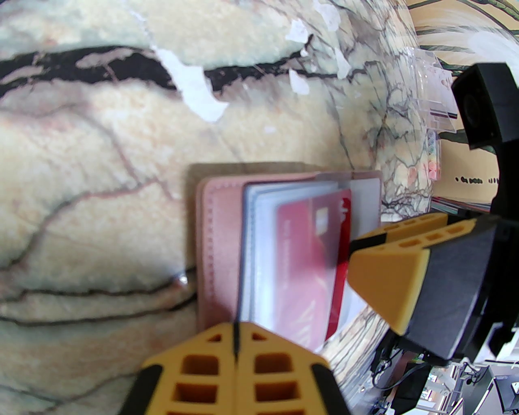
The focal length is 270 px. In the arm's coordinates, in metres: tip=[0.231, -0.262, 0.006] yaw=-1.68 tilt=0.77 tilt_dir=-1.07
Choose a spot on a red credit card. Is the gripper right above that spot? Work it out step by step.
Red credit card: at (309, 227)
Spot straight below the gripper: (218, 322)
Offset right in the image ≈ 0.037 m
Offset up in the image ≈ 0.033 m
Image right, in the arm's axes = (cos(yaw), sin(yaw)) = (cos(-1.68), sin(-1.68)) = (-0.109, -0.994)
Image up, in the arm's axes = (-sin(yaw), cos(yaw)) = (0.994, -0.109)
Move = offset right × image right + offset up × image up = 0.037 × (-0.109, -0.994) + 0.033 × (0.994, -0.109) = (0.029, -0.040) m
Target = tip + move = (0.231, -0.262) + (0.029, -0.040) = (0.260, -0.302) m
Distance to move = √(0.029² + (-0.040)²) = 0.049 m
Lined up (within 0.02 m)? 0.049 ≥ 0.02, so no
